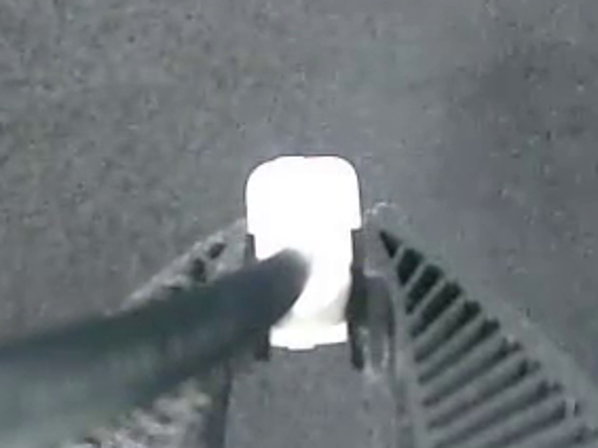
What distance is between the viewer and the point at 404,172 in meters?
0.18

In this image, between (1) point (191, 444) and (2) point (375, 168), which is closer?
(1) point (191, 444)

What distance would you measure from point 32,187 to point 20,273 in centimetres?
1.7

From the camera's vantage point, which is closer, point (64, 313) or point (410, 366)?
point (410, 366)

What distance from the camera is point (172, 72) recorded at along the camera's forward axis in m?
0.19

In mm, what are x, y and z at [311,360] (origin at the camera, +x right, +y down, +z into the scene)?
(3, 25, 185)

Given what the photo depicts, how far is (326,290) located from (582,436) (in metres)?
0.04

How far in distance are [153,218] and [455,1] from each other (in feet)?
0.24

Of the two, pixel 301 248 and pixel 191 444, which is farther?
pixel 301 248

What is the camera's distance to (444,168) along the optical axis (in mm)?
183

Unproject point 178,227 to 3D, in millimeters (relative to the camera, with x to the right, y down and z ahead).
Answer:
(-23, 0, 190)

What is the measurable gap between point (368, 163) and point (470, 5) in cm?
3.7

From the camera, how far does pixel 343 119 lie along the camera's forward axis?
186 mm

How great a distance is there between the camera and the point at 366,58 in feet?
0.61

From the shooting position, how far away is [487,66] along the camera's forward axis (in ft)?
0.60

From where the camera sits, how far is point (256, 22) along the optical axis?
19.0cm

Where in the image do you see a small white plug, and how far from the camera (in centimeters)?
[303, 208], 12.6 centimeters

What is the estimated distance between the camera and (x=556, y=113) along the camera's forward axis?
0.590 ft
